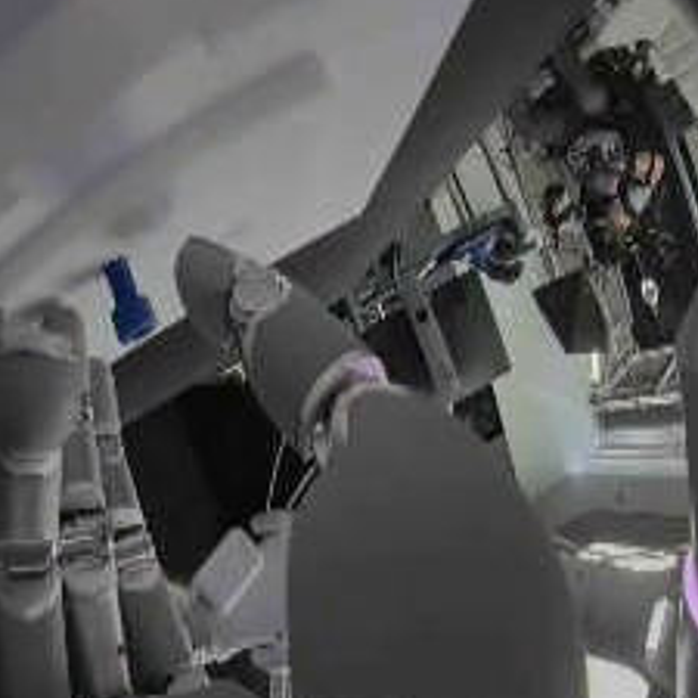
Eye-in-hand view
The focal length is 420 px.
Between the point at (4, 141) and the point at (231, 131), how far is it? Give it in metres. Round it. ~0.06 metres
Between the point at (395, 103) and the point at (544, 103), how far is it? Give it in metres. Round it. ~2.34 metres
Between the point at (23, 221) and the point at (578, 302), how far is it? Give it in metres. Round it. ~3.30 metres
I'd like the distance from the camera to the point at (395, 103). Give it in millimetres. ~150 millimetres
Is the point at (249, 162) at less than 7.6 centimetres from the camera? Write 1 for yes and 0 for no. 0
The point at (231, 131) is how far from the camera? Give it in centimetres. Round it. ~10 centimetres
